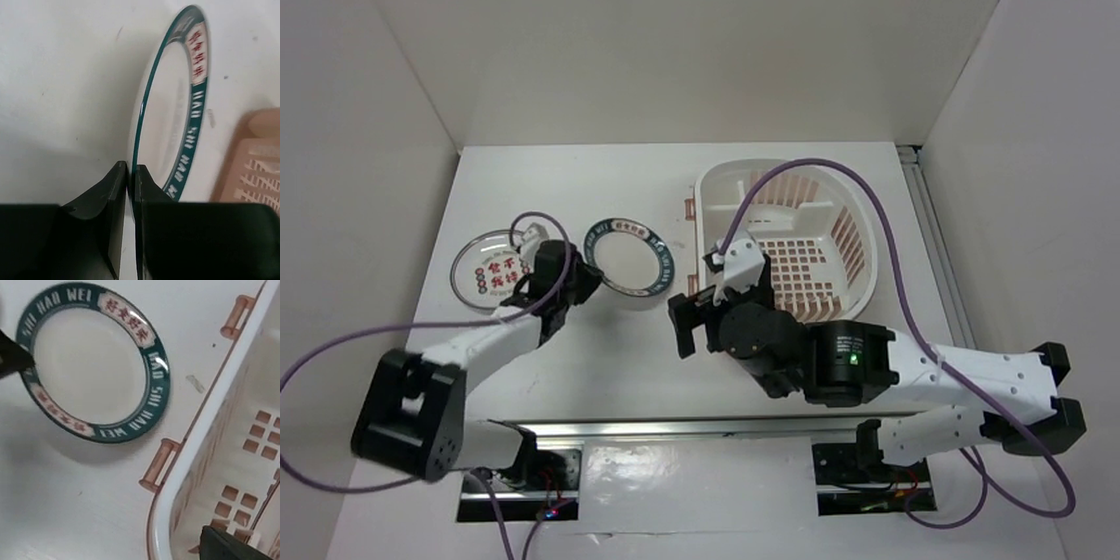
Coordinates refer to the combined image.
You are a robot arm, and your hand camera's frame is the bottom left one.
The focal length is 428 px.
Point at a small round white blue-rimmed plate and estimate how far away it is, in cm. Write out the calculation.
Pixel: (93, 359)
Opposite edges: (37, 296), (149, 430)
Size in the image = sqrt((149 - 37)**2 + (430 - 296)**2) = 175 px
Actual size ~ 19.7 cm
Depth = focal length * actual size / size in the image = 428 * 19.7 / 175 = 48.2 cm
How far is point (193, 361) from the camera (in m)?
0.553
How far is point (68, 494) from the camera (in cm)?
49.2
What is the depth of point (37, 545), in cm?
47.1
